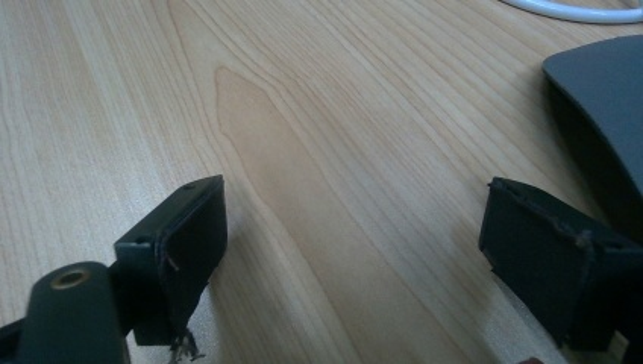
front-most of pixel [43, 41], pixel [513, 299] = pixel [513, 299]
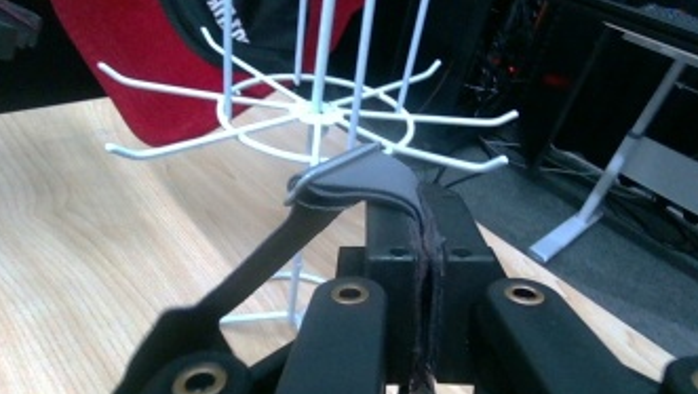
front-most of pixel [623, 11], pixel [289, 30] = pixel [289, 30]
